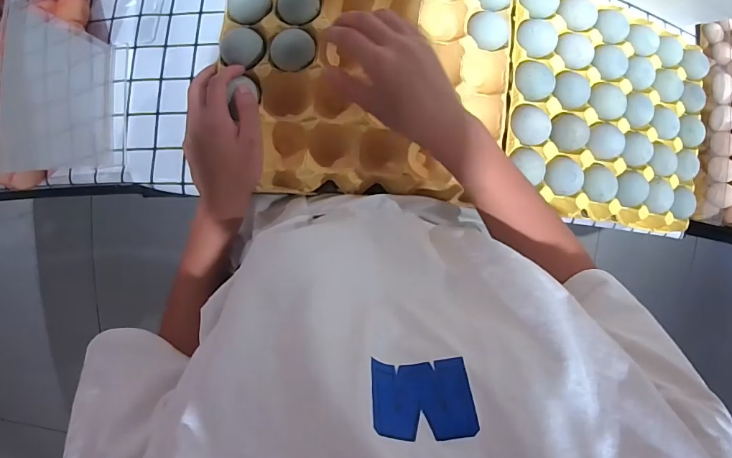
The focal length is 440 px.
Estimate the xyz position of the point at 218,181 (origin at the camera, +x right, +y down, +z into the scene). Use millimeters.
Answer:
(-128, -44, 368)

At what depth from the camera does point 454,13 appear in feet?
1.40

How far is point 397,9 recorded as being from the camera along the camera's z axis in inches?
16.64

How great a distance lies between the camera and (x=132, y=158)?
46.1cm

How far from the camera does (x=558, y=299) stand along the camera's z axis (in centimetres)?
26.2

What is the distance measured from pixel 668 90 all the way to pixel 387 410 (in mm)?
514

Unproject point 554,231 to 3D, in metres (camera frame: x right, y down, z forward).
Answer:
(0.161, -0.001, 0.353)

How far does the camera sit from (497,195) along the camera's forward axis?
0.35 m

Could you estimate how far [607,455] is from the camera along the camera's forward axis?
168 millimetres

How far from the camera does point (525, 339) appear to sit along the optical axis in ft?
0.75

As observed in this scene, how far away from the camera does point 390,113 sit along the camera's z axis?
0.33 meters

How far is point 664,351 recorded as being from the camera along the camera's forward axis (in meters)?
0.25

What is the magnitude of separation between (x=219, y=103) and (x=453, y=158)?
0.668 ft

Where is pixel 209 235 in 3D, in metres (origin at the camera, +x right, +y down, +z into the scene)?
(-0.140, 0.003, 0.379)

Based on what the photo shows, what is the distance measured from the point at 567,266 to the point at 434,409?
0.21 metres

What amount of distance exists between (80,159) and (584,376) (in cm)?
54.6

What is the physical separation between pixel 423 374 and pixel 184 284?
254 mm

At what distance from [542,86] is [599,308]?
0.24m
